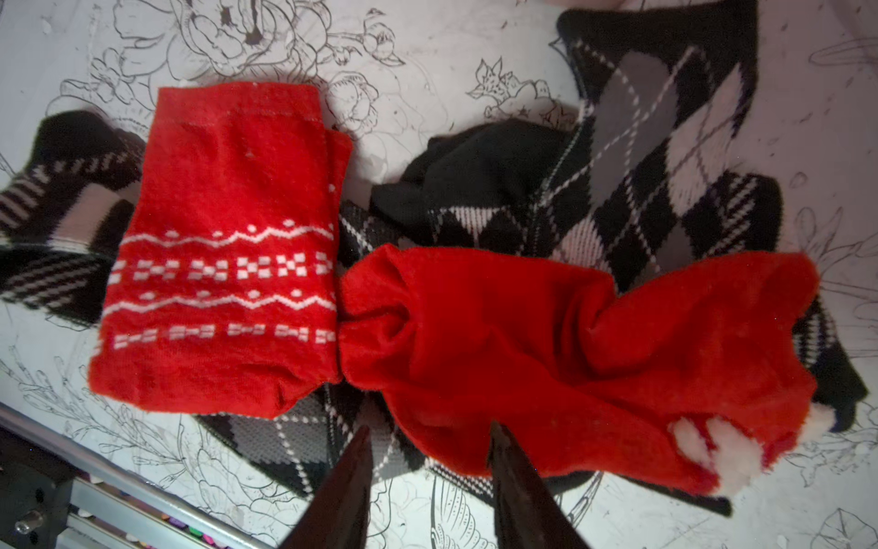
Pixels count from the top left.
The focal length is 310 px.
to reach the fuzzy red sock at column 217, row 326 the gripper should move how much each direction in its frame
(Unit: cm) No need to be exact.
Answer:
8 left; 2 up; 3 forward
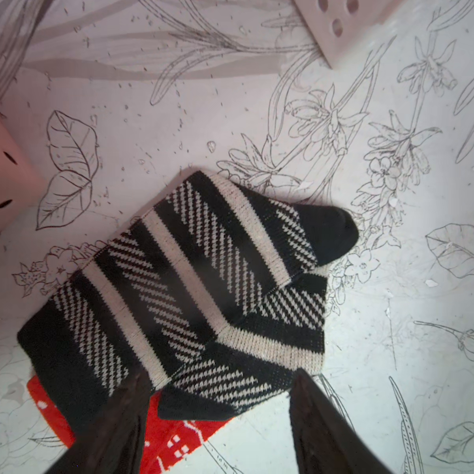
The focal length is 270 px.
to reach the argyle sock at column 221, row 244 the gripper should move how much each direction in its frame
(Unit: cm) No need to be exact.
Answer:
0 right; 2 up; 6 forward
